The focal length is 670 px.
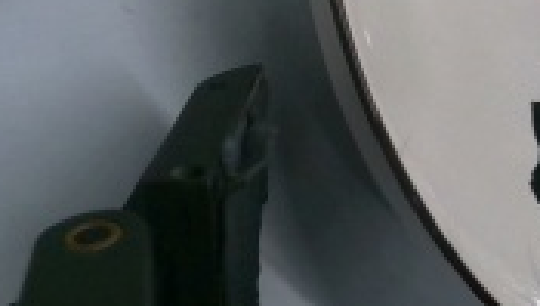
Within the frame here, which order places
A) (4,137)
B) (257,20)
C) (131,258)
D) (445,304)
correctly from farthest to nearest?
(445,304) > (257,20) > (4,137) > (131,258)

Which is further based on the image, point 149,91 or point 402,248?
point 402,248

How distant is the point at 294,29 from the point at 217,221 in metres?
0.07

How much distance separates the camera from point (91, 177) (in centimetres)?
11.4

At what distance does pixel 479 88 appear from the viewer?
163mm

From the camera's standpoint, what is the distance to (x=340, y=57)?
0.345 feet

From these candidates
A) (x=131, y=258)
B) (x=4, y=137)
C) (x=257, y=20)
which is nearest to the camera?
(x=131, y=258)

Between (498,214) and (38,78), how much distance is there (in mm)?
110

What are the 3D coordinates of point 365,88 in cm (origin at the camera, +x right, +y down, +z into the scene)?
(1.5, -1.0, 10.5)

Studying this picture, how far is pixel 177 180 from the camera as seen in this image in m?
0.07

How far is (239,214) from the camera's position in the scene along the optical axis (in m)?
0.08

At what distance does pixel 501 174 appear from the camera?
6.49 inches

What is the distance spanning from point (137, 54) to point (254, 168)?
0.04 meters

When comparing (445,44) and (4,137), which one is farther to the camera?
(445,44)

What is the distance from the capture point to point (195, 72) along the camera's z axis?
0.12m

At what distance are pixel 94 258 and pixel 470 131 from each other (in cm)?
11.5

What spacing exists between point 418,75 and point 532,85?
0.142ft

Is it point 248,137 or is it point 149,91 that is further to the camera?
point 149,91

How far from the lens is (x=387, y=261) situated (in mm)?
147

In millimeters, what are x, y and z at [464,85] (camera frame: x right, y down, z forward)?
(48, -16, 159)

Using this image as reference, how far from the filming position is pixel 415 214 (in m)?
0.11

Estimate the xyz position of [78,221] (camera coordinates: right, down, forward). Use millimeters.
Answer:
(-19, 7, 71)
